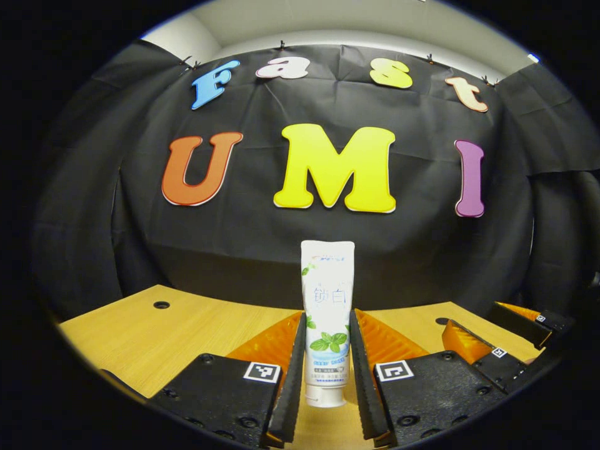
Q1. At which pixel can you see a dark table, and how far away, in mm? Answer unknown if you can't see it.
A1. unknown

Q2. At which pixel can you see an upright toothpaste, and how far away, in mm? Answer unknown if you can't see it.
A2. (326, 312), 117 millimeters

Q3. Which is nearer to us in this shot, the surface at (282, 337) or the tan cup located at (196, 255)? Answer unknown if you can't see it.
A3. unknown

Q4. From the camera, how far is the surface at (204, 102)? [mm]
A4. about 594 millimeters

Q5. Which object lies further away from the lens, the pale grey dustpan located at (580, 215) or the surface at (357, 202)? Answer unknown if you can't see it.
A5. unknown

